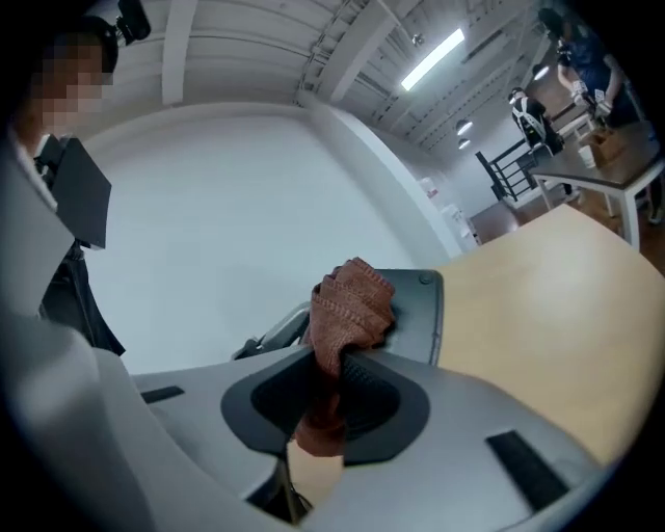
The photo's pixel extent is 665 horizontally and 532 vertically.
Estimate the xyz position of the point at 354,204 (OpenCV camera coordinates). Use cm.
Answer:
(17.7, -46.3, 115.0)

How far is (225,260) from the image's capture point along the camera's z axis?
0.585m

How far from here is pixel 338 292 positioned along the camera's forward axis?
10.0 centimetres

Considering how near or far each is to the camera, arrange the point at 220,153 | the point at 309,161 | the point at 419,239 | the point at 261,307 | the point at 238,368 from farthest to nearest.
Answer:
the point at 419,239 → the point at 309,161 → the point at 220,153 → the point at 261,307 → the point at 238,368

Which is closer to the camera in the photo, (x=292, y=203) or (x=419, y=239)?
(x=292, y=203)

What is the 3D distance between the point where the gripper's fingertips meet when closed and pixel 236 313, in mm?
581

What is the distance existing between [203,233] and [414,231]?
145.9 cm

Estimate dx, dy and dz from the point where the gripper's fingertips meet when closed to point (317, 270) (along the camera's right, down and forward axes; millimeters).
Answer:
(-66, -21, 680)

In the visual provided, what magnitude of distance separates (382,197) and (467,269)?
100.3 centimetres

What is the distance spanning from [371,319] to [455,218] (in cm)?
217.9

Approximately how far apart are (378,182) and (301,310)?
4.613 ft

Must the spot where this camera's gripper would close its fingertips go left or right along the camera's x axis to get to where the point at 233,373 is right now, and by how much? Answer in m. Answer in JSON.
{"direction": "left", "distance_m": 0.040}

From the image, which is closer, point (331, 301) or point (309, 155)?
point (331, 301)

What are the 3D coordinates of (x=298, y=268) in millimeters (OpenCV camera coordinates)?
(-159, 20, 740)

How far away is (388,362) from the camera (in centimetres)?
7.2

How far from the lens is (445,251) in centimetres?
114.9

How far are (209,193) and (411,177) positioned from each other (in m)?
1.771

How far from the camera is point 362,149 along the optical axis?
119.9 centimetres

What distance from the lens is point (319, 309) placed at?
9.7 cm

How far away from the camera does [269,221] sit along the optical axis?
29.55 inches

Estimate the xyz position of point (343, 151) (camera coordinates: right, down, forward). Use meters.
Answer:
(0.111, -1.089, 1.311)

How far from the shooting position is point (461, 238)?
5.076ft

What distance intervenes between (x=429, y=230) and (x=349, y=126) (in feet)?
3.938

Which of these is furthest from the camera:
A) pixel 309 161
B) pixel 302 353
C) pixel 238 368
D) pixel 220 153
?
pixel 309 161

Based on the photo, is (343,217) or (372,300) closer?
(372,300)

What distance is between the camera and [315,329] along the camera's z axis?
9.5 centimetres

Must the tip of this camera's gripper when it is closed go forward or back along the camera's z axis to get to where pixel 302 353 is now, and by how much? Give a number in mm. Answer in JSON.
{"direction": "back", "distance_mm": 20}
